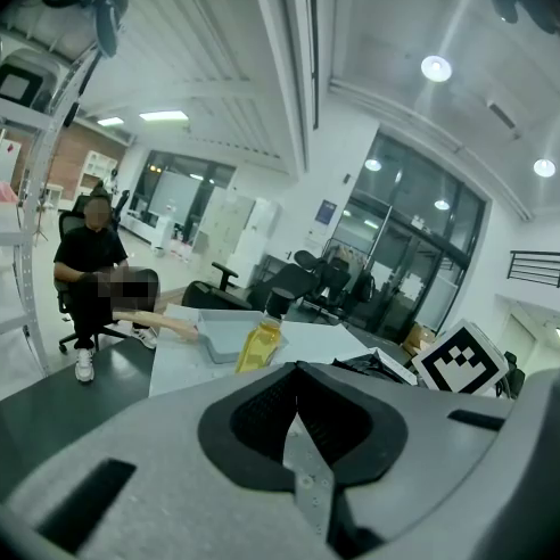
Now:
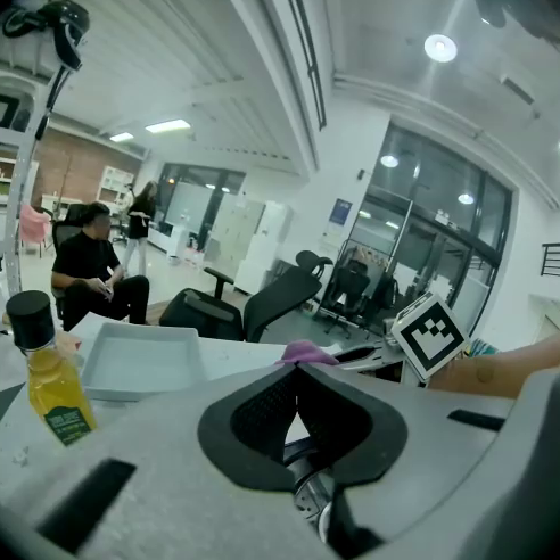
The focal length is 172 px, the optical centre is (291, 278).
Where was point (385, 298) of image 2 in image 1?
[362, 293]
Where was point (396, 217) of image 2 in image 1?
[375, 218]
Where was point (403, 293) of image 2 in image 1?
[379, 288]
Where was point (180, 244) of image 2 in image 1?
[165, 235]
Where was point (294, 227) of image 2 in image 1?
[281, 224]
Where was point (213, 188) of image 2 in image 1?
[200, 179]
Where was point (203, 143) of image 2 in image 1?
[195, 135]
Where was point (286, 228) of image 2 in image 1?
[274, 224]
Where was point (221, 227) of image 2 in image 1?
[210, 220]
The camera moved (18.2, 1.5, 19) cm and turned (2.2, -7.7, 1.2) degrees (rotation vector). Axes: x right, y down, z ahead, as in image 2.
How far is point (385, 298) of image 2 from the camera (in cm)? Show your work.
Same point in image 1: (362, 293)
Lens distortion: too large to triangulate
Estimated depth ≈ 281.3 cm
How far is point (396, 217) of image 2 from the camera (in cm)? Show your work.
Same point in image 1: (375, 218)
Lens distortion: too large to triangulate
Estimated depth ≈ 292.8 cm
